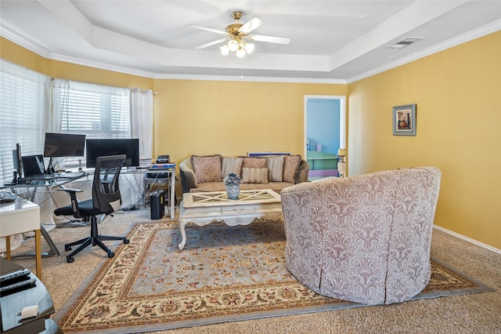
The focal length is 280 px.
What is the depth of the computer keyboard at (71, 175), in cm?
376.2
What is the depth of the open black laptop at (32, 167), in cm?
349.6
